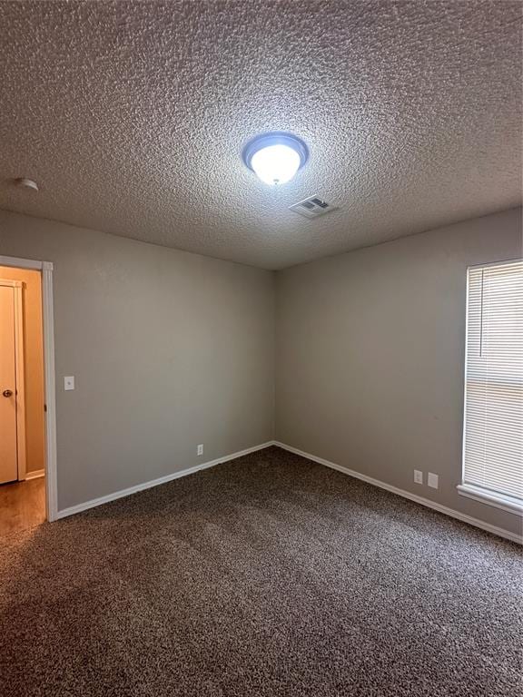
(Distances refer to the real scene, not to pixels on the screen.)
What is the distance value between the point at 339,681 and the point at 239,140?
2.57m

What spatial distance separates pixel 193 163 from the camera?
1699mm

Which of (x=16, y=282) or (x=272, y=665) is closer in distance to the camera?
(x=272, y=665)

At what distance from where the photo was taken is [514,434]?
2.32 metres

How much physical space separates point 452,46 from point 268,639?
2.62m

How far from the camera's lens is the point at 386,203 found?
220 centimetres

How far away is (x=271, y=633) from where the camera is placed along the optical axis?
1555 millimetres

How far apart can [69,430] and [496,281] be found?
3.74m

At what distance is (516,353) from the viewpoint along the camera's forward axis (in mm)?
2293

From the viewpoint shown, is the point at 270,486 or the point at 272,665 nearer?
the point at 272,665

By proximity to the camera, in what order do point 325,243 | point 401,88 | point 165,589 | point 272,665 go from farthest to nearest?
point 325,243, point 165,589, point 272,665, point 401,88

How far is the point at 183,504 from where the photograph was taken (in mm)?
2771

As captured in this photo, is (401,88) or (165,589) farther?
(165,589)

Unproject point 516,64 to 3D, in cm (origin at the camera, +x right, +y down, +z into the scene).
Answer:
(92, -103, 108)

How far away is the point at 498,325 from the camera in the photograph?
93.0 inches

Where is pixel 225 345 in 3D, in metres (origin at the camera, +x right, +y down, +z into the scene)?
(-0.45, -0.04, 3.74)

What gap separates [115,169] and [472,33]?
173cm

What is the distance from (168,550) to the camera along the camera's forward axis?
2.16 meters

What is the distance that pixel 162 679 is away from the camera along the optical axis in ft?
4.39

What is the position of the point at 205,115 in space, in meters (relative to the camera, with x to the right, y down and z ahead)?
(-0.25, -1.03, 1.33)

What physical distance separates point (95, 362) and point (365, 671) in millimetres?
2783

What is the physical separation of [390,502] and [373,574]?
3.21 ft

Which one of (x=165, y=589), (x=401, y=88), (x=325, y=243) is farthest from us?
(x=325, y=243)
